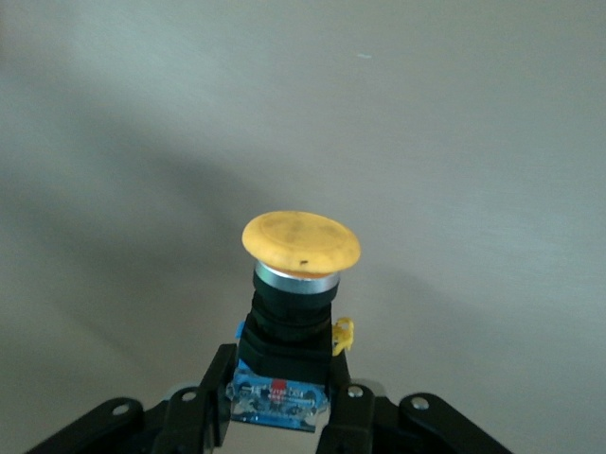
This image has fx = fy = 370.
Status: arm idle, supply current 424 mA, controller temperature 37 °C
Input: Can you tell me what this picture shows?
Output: A black gripper holds a push button with a round yellow mushroom-shaped top and a clear blue base, against a plain grey surface with soft shadows.
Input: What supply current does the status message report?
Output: 424 mA
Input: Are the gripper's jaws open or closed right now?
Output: Closed around an object
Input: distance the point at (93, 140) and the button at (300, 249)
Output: 230mm
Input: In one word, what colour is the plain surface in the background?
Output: Grey
